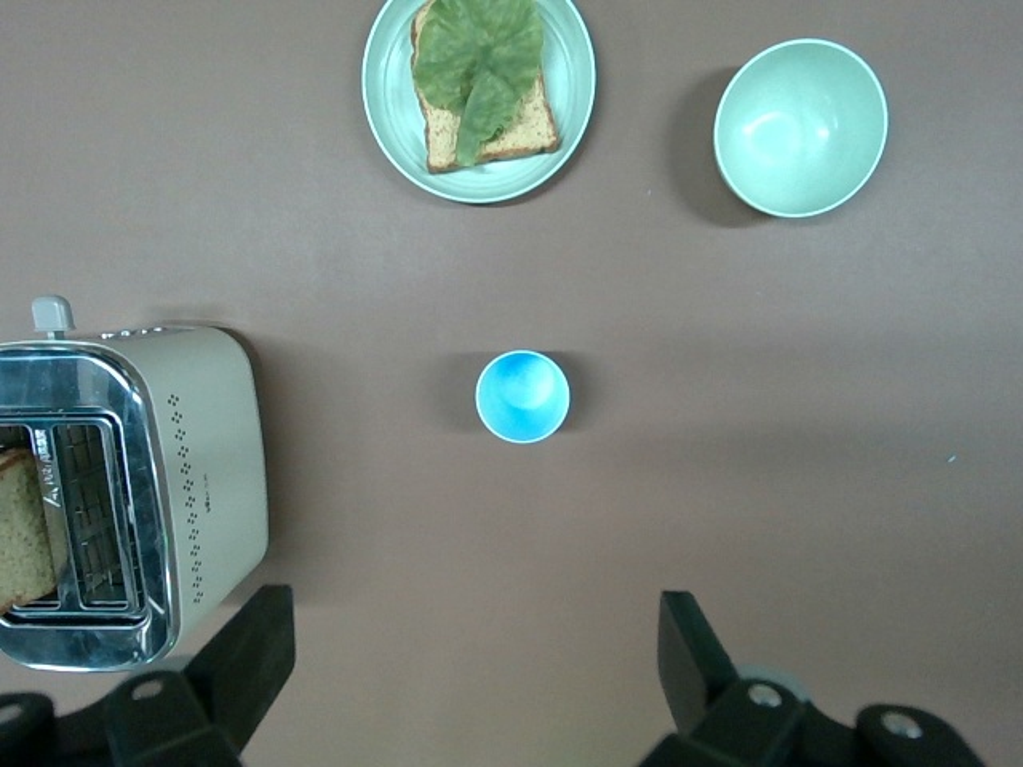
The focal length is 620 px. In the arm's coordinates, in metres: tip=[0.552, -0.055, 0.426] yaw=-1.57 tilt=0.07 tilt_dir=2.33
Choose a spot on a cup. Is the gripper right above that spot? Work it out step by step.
Cup: at (525, 395)
Where the gripper would land: (528, 395)
Gap right in the image ≈ -0.003 m
Gap up in the image ≈ 0.000 m
Image right, in the arm's axes = (cos(yaw), sin(yaw)) = (cos(-1.57), sin(-1.57)) = (0.001, -1.000)
Image up, in the arm's axes = (-sin(yaw), cos(yaw)) = (1.000, 0.001)
Move = gap right × image right + gap up × image up = -0.003 × (0.001, -1.000) + 0.000 × (1.000, 0.001) = (0.000, 0.003) m
New position = tip + move = (0.552, -0.055) + (0.000, 0.003) = (0.552, -0.052) m
Distance to move = √(0.000² + 0.003²) = 0.003 m
Lined up (within 0.02 m)? 0.003 < 0.02, so yes
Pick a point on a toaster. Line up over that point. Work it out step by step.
Toaster: at (127, 488)
Where the gripper would land: (528, 395)
Gap right in the image ≈ -0.281 m
Gap up in the image ≈ -0.040 m
Image right, in the arm's axes = (cos(yaw), sin(yaw)) = (cos(-1.57), sin(-1.57)) = (0.001, -1.000)
Image up, in the arm's axes = (-sin(yaw), cos(yaw)) = (1.000, 0.001)
Move = gap right × image right + gap up × image up = -0.281 × (0.001, -1.000) + (-0.040) × (1.000, 0.001) = (-0.040, 0.281) m
New position = tip + move = (0.552, -0.055) + (-0.040, 0.281) = (0.512, 0.226) m
Distance to move = √((-0.040)² + 0.281²) = 0.284 m
Lined up to begin with (within 0.02 m)? 0.284 ≥ 0.02, so no
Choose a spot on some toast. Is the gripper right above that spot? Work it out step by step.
Toast: at (21, 536)
Where the gripper would land: (528, 395)
Gap right in the image ≈ -0.363 m
Gap up in the image ≈ -0.075 m
Image right, in the arm's axes = (cos(yaw), sin(yaw)) = (cos(-1.57), sin(-1.57)) = (0.001, -1.000)
Image up, in the arm's axes = (-sin(yaw), cos(yaw)) = (1.000, 0.001)
Move = gap right × image right + gap up × image up = -0.363 × (0.001, -1.000) + (-0.075) × (1.000, 0.001) = (-0.075, 0.363) m
New position = tip + move = (0.552, -0.055) + (-0.075, 0.363) = (0.477, 0.308) m
Distance to move = √((-0.075)² + 0.363²) = 0.371 m
Lined up (within 0.02 m)? 0.371 ≥ 0.02, so no
